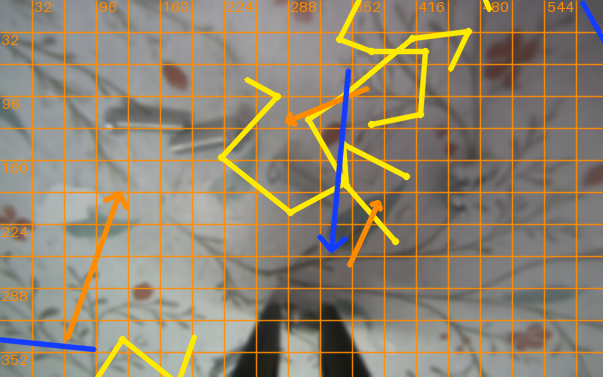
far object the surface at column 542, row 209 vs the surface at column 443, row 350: surface at column 443, row 350
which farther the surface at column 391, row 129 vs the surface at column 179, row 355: surface at column 179, row 355
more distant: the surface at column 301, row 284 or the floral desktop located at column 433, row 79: surface at column 301, row 284
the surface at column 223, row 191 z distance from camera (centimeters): 8.2
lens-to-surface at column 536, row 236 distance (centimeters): 8.3
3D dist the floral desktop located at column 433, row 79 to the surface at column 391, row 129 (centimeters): 1.7
